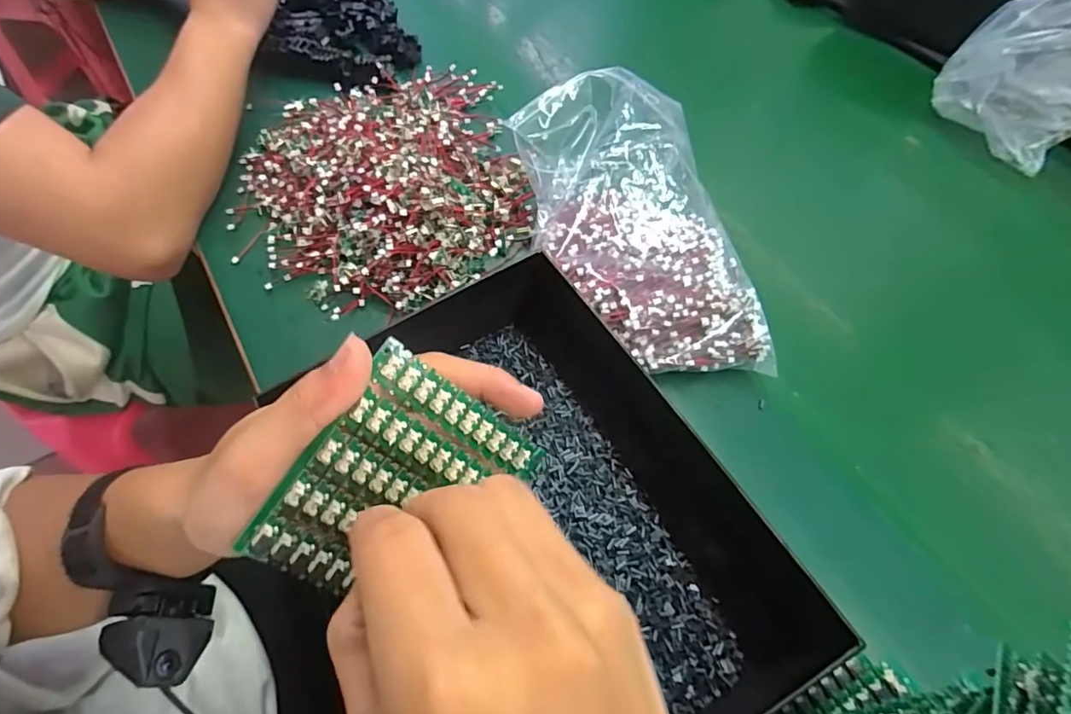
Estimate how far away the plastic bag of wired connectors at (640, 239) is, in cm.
36.9
